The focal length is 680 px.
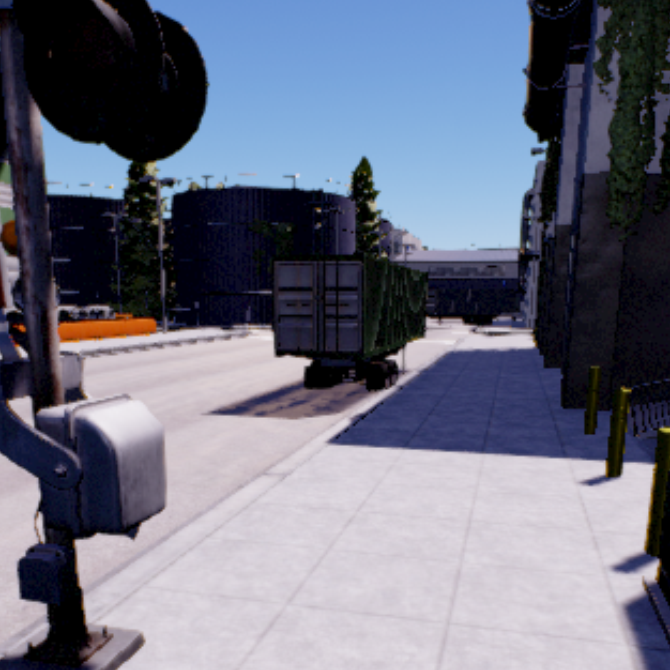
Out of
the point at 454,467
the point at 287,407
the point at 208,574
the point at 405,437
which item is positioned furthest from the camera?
the point at 287,407

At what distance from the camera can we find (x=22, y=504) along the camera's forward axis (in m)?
8.57

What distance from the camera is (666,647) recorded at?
4413 millimetres

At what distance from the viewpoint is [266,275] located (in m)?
65.3

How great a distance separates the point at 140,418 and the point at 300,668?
189 cm

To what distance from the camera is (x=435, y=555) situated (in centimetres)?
614

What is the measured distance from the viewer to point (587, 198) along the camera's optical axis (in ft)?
49.3

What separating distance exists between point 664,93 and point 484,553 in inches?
467

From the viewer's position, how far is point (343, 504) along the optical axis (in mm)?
7777

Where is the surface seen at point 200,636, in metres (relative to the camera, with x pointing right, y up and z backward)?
(-0.95, -2.14, -4.53)

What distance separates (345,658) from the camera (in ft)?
13.9

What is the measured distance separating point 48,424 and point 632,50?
14428 millimetres

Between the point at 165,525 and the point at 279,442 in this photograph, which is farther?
the point at 279,442

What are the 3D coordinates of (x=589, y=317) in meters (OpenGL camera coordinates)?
(5.50, 0.24, -15.07)

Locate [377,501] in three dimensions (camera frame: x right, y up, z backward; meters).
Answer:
(0.51, -2.02, -7.88)

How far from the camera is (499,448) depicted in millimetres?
10949

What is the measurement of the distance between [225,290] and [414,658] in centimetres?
6269

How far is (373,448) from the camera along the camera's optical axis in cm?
1087

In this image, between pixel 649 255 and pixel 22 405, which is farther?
pixel 22 405

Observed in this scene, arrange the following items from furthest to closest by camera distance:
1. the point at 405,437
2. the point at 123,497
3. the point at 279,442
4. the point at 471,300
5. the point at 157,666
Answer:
1. the point at 471,300
2. the point at 279,442
3. the point at 405,437
4. the point at 157,666
5. the point at 123,497

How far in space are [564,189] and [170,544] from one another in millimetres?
21659

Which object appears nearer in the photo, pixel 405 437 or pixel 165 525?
pixel 165 525

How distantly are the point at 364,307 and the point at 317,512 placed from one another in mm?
9371
